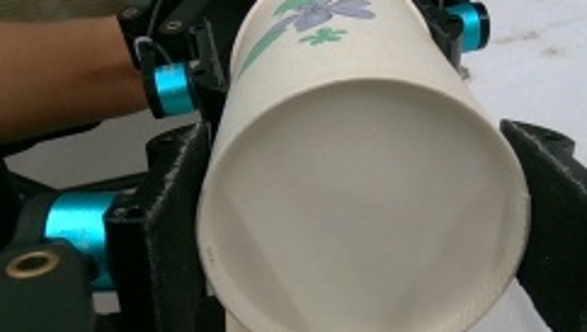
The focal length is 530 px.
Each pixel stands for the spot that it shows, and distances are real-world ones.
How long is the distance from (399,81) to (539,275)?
0.042 m

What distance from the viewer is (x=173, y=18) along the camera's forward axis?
0.180 meters

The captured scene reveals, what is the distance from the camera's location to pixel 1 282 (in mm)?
64

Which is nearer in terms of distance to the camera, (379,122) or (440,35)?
(379,122)

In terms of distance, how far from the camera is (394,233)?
0.081 metres

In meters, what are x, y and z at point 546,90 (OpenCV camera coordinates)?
(0.172, -0.051, 0.352)

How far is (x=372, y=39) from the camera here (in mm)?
86

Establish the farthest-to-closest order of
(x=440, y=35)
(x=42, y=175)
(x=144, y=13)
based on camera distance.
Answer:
1. (x=42, y=175)
2. (x=144, y=13)
3. (x=440, y=35)

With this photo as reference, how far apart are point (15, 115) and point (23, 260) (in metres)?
0.328

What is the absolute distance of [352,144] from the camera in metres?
0.075

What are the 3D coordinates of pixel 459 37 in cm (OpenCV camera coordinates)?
(4.8, -3.7, 15.2)

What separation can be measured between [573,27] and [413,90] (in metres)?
0.417

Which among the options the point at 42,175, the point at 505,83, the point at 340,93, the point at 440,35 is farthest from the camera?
the point at 42,175

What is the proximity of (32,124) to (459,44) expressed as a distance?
1.018ft

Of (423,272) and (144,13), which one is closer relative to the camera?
(423,272)

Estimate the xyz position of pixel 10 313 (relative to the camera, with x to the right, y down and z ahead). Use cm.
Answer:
(-3.2, 1.7, 5.9)

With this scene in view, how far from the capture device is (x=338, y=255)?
0.082 metres

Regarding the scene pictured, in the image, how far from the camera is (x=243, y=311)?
0.086 m

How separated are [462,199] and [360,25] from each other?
3.5 centimetres

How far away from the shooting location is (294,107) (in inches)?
2.88

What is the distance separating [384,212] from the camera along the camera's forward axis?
0.262ft

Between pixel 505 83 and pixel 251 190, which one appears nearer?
pixel 251 190

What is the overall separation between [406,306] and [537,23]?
427mm
